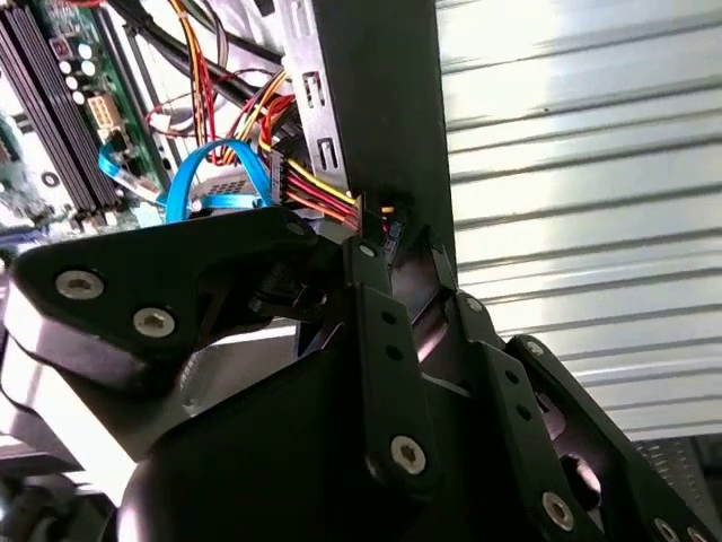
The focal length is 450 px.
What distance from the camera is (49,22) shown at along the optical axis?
10.72 inches

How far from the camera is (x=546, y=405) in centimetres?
10.8

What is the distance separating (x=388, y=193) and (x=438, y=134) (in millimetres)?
27

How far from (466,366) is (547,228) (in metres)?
0.300

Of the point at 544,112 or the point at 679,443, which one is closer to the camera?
the point at 544,112

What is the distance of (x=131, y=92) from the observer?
0.985ft

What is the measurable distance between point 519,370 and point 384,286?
37mm

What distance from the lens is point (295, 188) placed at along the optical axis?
0.546 ft

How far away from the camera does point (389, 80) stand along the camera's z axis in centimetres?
14.5

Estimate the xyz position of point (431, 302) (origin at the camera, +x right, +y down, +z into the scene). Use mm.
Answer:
(21, 10, 129)

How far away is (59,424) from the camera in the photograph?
72 mm

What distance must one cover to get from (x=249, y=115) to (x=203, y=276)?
0.592ft

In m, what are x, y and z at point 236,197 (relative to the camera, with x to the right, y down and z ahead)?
(-0.074, -0.043, 0.267)

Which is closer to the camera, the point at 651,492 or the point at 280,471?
the point at 280,471

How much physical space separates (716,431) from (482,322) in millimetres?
535

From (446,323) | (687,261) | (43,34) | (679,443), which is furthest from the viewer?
(679,443)

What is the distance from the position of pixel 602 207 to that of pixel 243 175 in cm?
27.9

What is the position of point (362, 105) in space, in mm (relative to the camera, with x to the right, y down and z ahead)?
(1, -55, 149)

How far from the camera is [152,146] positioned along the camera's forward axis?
0.320 metres

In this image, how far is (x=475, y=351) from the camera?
100mm

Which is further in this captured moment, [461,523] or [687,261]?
[687,261]

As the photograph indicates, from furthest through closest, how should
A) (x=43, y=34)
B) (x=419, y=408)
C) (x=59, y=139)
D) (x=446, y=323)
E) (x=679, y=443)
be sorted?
(x=679, y=443) > (x=59, y=139) > (x=43, y=34) > (x=446, y=323) > (x=419, y=408)

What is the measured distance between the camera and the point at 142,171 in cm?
32.2
